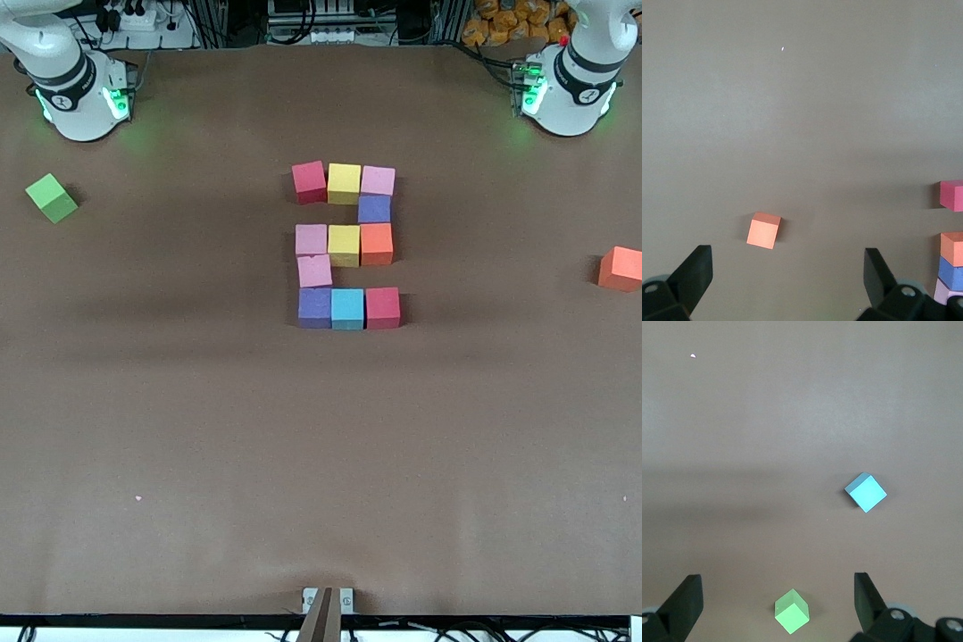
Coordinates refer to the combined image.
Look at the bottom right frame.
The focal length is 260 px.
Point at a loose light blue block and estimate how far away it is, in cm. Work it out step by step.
Position in the image: (867, 491)
Endpoints: (854, 478), (877, 504)
Span in pixels = √((877 − 854)² + (504 − 478)²) = 35 px
Physical span ≈ 7.7 cm
Distance from the camera = focal length × physical span ÷ span in pixels = 260 × 7.7 ÷ 35 = 57.2 cm
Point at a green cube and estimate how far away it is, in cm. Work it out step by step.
Position in the image: (791, 610)
Endpoints: (781, 597), (802, 626)
Span in pixels = √((802 − 781)² + (626 − 597)²) = 36 px
Physical span ≈ 8.2 cm
Distance from the camera = focal length × physical span ÷ span in pixels = 260 × 8.2 ÷ 36 = 59.2 cm
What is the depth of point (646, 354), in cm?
55.6
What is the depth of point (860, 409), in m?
0.584
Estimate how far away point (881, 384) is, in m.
0.576
